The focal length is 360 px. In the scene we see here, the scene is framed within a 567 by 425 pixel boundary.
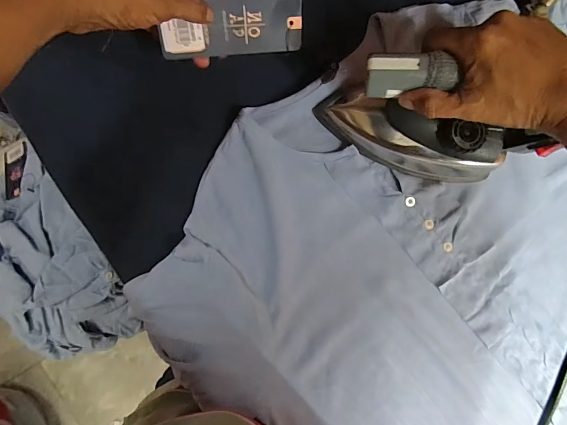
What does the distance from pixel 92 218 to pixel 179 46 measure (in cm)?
18.2

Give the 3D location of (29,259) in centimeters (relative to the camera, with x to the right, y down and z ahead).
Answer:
(-39.1, 7.1, 56.6)

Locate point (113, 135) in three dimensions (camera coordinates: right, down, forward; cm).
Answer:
(-16.3, -7.5, 34.5)

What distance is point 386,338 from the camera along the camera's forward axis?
368 millimetres

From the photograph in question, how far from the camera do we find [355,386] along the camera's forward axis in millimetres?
363

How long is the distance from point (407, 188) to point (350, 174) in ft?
0.21

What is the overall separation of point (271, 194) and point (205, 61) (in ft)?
0.44

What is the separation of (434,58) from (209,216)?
0.23 metres

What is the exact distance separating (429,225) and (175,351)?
281mm

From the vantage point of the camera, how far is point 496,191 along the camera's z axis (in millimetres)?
384

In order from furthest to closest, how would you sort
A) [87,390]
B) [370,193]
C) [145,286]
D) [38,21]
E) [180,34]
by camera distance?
[87,390] → [370,193] → [145,286] → [180,34] → [38,21]

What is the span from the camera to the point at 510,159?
39.1 centimetres

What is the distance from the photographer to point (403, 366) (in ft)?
1.22

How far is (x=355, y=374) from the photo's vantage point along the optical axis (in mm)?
363

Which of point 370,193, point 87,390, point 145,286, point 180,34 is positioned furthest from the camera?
point 87,390

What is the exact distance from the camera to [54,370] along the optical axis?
1110mm

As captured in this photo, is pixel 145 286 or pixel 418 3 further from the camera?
pixel 418 3

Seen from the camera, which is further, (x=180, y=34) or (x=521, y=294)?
(x=521, y=294)

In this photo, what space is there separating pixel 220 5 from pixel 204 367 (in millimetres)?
321

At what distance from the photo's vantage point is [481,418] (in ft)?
1.25

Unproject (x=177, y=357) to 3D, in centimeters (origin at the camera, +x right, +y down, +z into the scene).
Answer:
(-9.8, 13.5, 34.4)

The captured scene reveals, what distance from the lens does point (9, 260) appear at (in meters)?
0.57

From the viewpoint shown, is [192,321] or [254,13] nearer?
[254,13]
